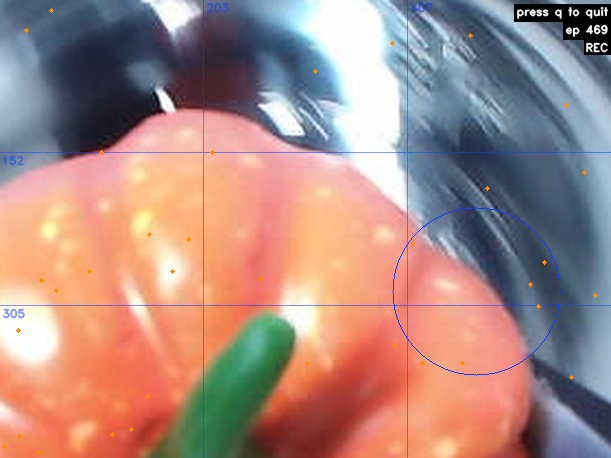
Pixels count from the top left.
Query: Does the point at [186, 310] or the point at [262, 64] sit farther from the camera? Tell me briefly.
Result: The point at [262, 64] is the more distant one.
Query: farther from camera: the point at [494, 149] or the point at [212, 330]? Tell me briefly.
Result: Farther: the point at [494, 149]
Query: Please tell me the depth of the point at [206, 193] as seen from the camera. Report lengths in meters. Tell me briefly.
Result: I'd estimate 0.094 metres.
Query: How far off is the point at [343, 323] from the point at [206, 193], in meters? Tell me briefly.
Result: Around 0.018 metres.
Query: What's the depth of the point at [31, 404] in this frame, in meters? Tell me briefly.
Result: It's roughly 0.087 metres from the lens.
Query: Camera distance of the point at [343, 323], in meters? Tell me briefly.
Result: I'd say 0.093 metres.
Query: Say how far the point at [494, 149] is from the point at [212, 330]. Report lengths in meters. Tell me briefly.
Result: My estimate is 0.254 metres.
